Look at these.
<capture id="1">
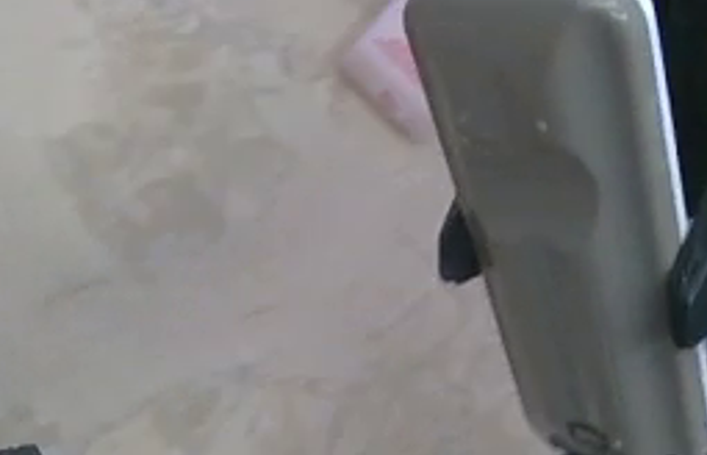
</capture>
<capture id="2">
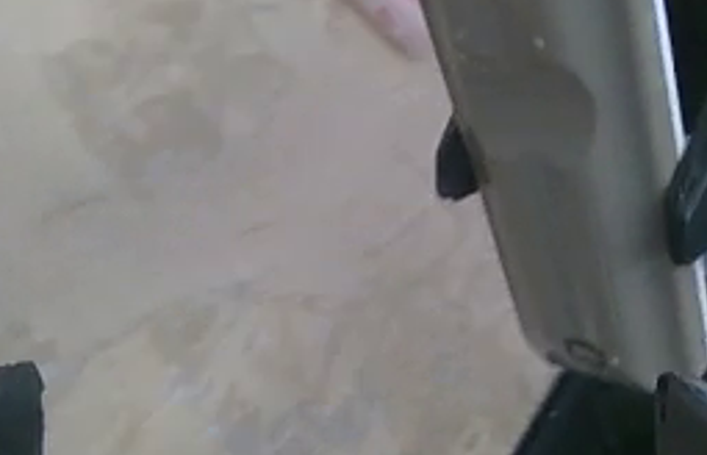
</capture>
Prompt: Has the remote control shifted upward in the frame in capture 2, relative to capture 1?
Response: yes

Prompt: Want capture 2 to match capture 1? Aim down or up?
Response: up

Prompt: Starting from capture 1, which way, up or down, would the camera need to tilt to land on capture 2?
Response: down

